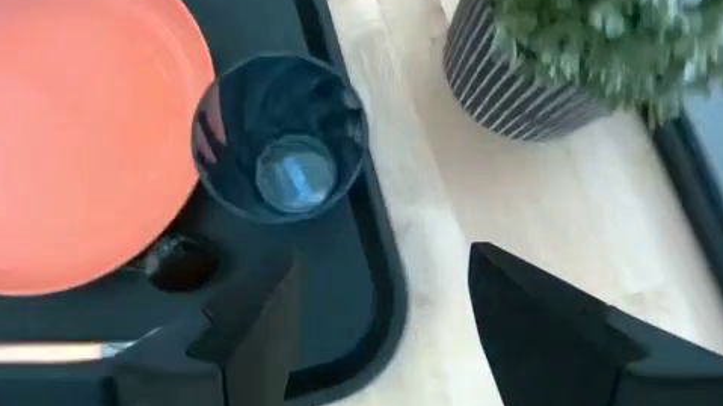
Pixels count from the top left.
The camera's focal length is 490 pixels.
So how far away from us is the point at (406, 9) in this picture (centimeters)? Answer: 37.6 cm
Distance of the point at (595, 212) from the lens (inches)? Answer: 14.2 in
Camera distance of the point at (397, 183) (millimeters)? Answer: 357 mm
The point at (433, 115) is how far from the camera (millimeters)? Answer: 366 mm
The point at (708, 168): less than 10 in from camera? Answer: no
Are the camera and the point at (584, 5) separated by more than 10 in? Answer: no
